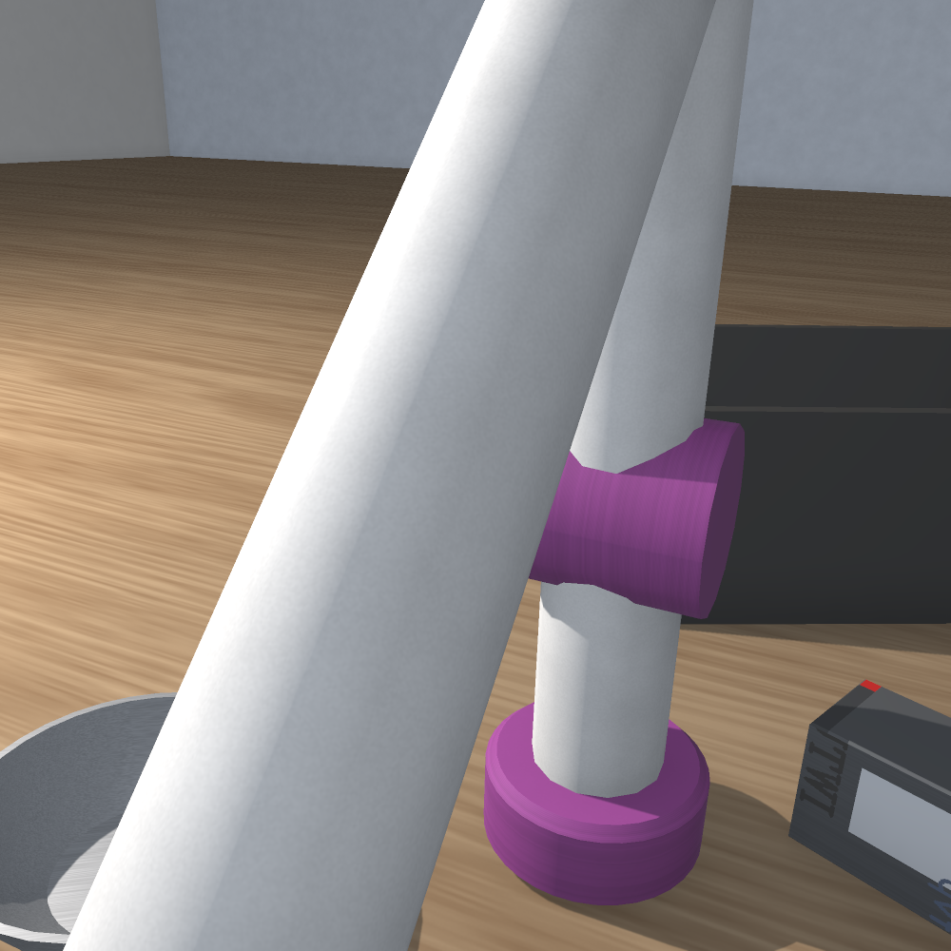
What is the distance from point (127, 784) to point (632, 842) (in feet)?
0.631

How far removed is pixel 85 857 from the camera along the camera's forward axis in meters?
0.326

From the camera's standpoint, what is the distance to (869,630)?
492mm

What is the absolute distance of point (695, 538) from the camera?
0.261 m

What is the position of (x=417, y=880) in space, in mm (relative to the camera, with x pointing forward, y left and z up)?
(134, 9, -59)

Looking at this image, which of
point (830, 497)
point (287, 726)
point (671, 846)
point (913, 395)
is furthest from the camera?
point (913, 395)

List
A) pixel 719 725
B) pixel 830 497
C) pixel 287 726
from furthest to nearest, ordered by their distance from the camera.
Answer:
pixel 830 497, pixel 719 725, pixel 287 726

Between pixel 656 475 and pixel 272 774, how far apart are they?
16.9 cm

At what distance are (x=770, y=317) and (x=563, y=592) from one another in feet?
3.499

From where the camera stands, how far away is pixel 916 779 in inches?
11.94

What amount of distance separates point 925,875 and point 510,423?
260mm

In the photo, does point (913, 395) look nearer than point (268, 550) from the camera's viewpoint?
No

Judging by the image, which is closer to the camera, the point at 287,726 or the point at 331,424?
the point at 287,726

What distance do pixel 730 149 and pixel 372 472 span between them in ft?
0.533

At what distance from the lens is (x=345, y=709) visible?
0.422 ft

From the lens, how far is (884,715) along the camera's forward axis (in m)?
0.334

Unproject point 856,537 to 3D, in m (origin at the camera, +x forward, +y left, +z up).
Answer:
(0.478, -0.198, -0.032)

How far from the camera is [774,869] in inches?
13.12

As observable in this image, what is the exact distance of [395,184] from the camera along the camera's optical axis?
10.982 ft

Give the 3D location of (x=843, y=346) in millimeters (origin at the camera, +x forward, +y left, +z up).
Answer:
(639, -256, 90)

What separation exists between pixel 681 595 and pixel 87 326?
3.342 feet

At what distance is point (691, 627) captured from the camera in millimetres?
490
